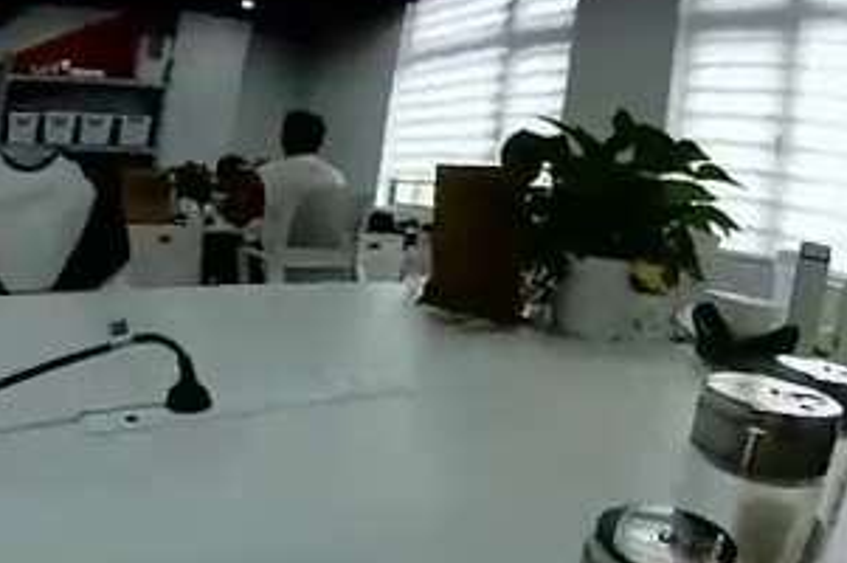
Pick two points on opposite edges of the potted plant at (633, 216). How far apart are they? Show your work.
True size: about 30.3 cm
Endpoints: (527, 243), (715, 197)
Size in the image = sqrt((715 - 527)^2 + (243 - 197)^2) = 194 px
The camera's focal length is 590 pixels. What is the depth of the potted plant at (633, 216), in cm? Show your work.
Depth = focal length * true size / size in the image = 590 * 30.3 / 194 = 92.1 cm
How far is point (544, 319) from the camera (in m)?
0.972
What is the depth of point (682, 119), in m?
2.487
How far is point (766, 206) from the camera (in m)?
2.246
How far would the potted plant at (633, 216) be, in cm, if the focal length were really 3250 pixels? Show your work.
Depth = focal length * true size / size in the image = 3250 * 30.3 / 194 = 507.6 cm
